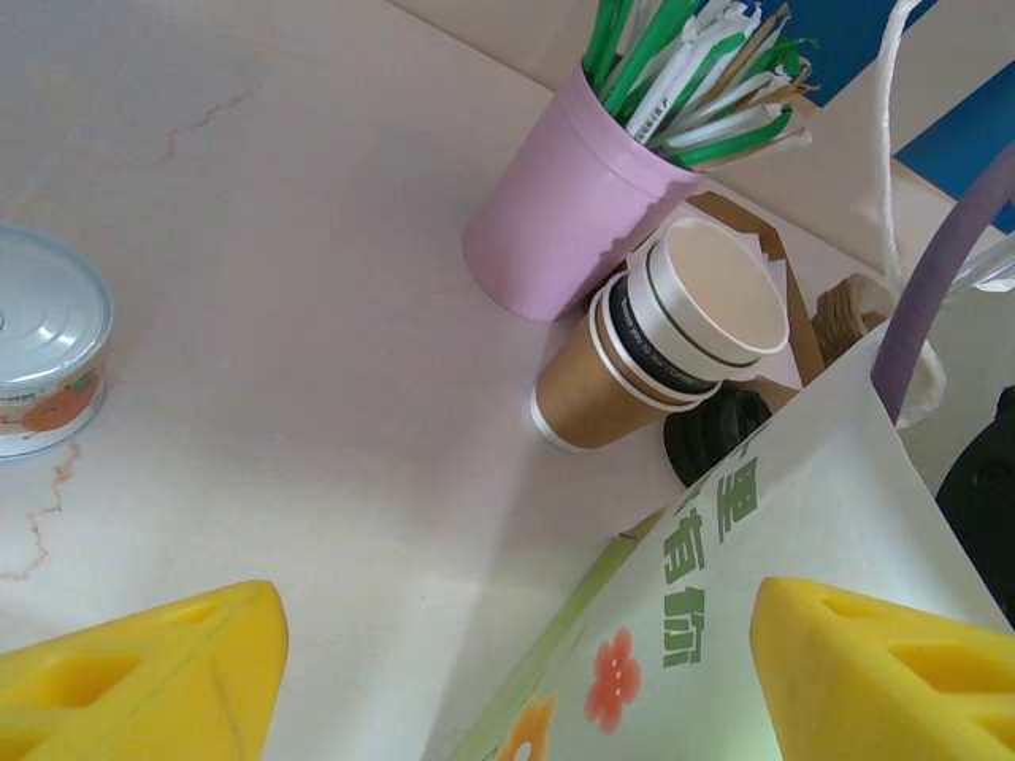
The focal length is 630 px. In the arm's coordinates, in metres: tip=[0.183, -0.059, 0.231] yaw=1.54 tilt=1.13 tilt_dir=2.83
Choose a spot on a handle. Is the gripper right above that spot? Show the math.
Handle: pixel (968, 221)
Spot straight below the gripper: (242, 737)
Offset right in the image: about 0.084 m
Offset up in the image: about 0.081 m
Image right, in the arm's axes = (cos(yaw), sin(yaw)) = (cos(1.54), sin(1.54)) = (0.031, 1.000)
Image up, in the arm's axes = (-sin(yaw), cos(yaw)) = (-1.000, 0.031)
Move = offset right * image right + offset up * image up = 0.084 * (0.031, 1.000) + 0.081 * (-1.000, 0.031) = (-0.078, 0.087) m
Goal = tip + move = (0.183, -0.059) + (-0.078, 0.087) = (0.105, 0.028) m
Distance to move = sqrt((-0.078)^2 + 0.087^2) = 0.117 m
Lined up (within 0.02 m)? 0.117 >= 0.02, so no
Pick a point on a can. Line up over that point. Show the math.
Can: pixel (54, 294)
Spot straight below the gripper: (242, 737)
Offset right in the image: about -0.115 m
Offset up in the image: about 0.142 m
Image right, in the arm's axes = (cos(yaw), sin(yaw)) = (cos(1.54), sin(1.54)) = (0.031, 1.000)
Image up, in the arm's axes = (-sin(yaw), cos(yaw)) = (-1.000, 0.031)
Move = offset right * image right + offset up * image up = -0.115 * (0.031, 1.000) + 0.142 * (-1.000, 0.031) = (-0.146, -0.111) m
Goal = tip + move = (0.183, -0.059) + (-0.146, -0.111) = (0.037, -0.170) m
Distance to move = sqrt((-0.146)^2 + (-0.111)^2) = 0.183 m
Lined up to begin with (within 0.02 m)? 0.183 >= 0.02, so no
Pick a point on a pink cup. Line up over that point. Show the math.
Pink cup: pixel (582, 194)
Spot straight below the gripper: (242, 737)
Offset right in the image: about 0.110 m
Offset up in the image: about 0.282 m
Image right, in the arm's axes = (cos(yaw), sin(yaw)) = (cos(1.54), sin(1.54)) = (0.031, 1.000)
Image up, in the arm's axes = (-sin(yaw), cos(yaw)) = (-1.000, 0.031)
Move = offset right * image right + offset up * image up = 0.110 * (0.031, 1.000) + 0.282 * (-1.000, 0.031) = (-0.279, 0.119) m
Goal = tip + move = (0.183, -0.059) + (-0.279, 0.119) = (-0.096, 0.060) m
Distance to move = sqrt((-0.279)^2 + 0.119^2) = 0.303 m
Lined up to begin with (within 0.02 m)? 0.303 >= 0.02, so no
